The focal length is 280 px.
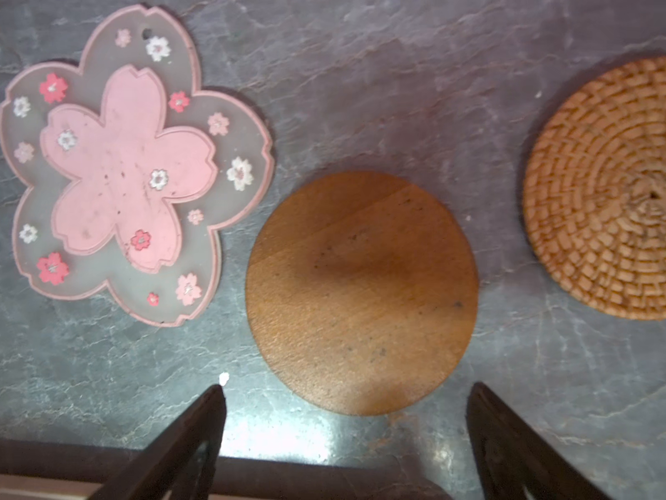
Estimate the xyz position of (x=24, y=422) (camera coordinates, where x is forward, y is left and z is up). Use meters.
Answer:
(0.171, 0.181, -0.095)

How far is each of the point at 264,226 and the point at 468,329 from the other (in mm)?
105

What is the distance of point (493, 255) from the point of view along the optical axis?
133 mm

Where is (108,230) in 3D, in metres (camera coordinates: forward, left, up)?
(0.156, 0.122, 0.010)

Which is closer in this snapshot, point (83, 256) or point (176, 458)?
point (176, 458)

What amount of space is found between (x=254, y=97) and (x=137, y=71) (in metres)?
0.065

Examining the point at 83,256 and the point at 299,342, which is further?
the point at 83,256

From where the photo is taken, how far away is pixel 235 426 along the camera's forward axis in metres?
0.156

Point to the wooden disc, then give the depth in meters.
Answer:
[361,294], 0.132 meters

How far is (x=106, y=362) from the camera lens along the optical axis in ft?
0.534

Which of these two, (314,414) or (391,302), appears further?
(314,414)

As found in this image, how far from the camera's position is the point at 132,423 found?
0.535 ft

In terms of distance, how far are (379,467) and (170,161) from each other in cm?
18.5

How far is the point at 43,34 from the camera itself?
15.5 cm

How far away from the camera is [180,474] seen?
0.245 ft

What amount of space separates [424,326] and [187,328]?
0.411 feet

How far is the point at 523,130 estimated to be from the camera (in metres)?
0.129

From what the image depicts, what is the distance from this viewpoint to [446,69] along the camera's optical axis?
132 mm
